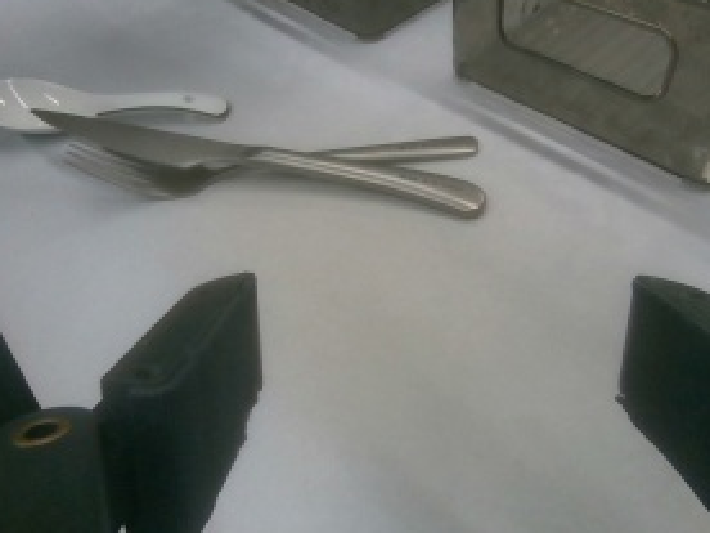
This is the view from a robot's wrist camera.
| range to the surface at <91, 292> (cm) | 24.3 |
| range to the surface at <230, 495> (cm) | 18.0 |
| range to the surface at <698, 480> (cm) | 7.9 |
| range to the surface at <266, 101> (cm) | 31.6 |
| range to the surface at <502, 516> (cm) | 16.4 |
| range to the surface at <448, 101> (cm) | 29.5 |
